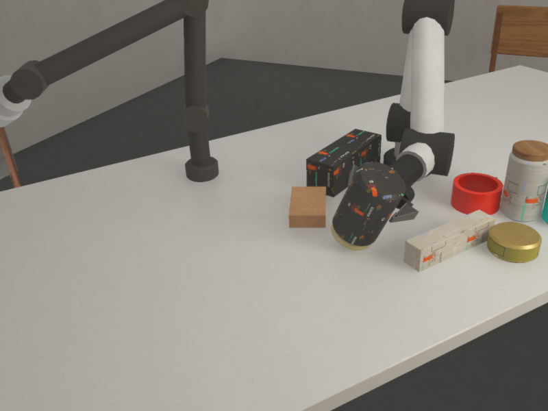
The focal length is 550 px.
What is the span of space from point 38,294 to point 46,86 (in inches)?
15.45

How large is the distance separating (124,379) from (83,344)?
10.4cm

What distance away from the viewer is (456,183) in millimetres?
1095

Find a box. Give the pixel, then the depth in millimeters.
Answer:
[447,240], 935 millimeters

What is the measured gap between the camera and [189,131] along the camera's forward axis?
3.995ft

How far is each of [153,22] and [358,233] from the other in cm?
56.3

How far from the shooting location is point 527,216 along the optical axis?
40.84 inches

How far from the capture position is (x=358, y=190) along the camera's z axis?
89.5 cm

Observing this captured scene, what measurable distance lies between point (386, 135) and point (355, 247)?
1.120 ft

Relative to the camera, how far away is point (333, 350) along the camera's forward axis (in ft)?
2.567

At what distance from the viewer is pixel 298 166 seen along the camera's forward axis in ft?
4.295

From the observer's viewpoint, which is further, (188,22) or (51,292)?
(188,22)

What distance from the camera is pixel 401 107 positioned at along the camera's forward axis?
119.5cm

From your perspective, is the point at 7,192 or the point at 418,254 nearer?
the point at 418,254

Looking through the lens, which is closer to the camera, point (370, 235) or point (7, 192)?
point (370, 235)

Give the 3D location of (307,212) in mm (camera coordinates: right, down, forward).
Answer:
(64, 13, 1065)

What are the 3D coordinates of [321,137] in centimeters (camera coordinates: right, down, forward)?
(12.5, -17.9, 145.4)

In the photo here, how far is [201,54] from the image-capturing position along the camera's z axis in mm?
1136
